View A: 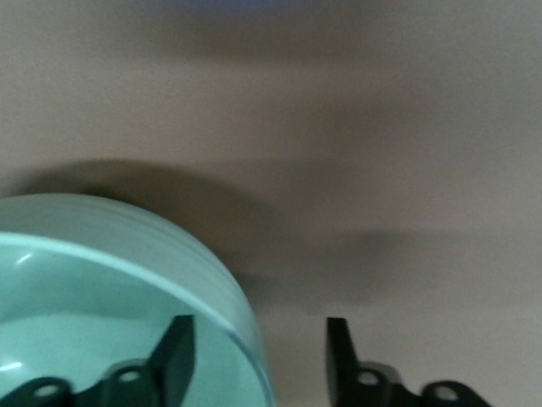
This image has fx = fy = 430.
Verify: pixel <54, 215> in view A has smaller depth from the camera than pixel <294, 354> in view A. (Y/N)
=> Y
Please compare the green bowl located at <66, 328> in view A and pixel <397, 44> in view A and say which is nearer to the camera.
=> Pixel <397, 44> in view A
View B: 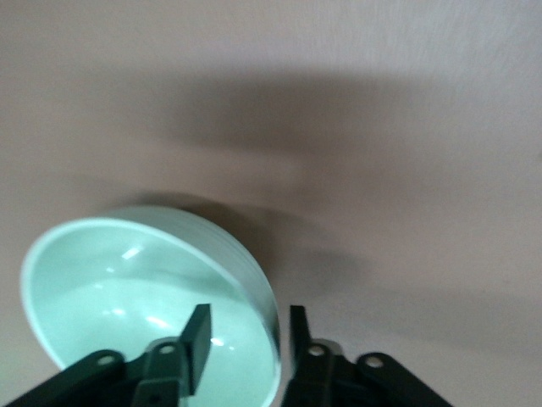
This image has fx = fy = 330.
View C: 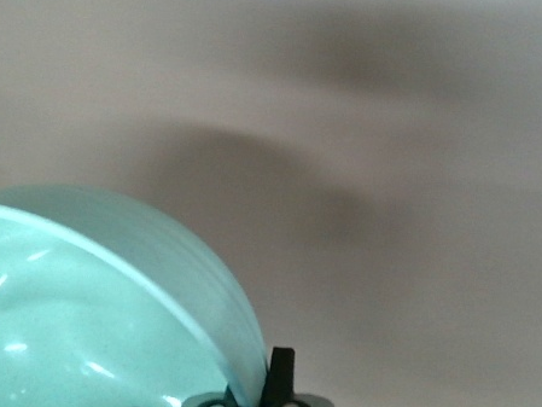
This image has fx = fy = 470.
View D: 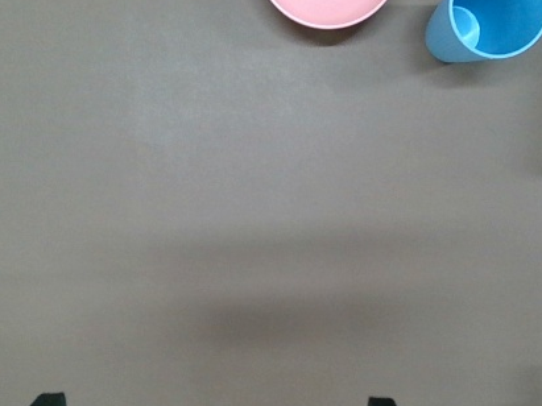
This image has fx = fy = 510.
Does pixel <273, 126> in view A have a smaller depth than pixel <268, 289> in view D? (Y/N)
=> Y
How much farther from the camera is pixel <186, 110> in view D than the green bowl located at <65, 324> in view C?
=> 14in
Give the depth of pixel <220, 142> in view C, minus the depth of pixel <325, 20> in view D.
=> -10in
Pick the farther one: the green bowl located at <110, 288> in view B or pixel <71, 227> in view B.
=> The green bowl located at <110, 288> in view B
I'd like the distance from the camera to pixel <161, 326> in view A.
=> 7in
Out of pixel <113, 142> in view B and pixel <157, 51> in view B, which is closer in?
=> Pixel <157, 51> in view B
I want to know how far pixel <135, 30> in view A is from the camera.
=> 5in
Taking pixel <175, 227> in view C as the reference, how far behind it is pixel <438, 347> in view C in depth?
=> 5in
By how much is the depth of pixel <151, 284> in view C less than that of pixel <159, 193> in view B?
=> 3in
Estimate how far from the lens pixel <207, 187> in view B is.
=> 7in
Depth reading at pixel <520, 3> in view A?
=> 5in
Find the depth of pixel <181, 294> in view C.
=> 5in
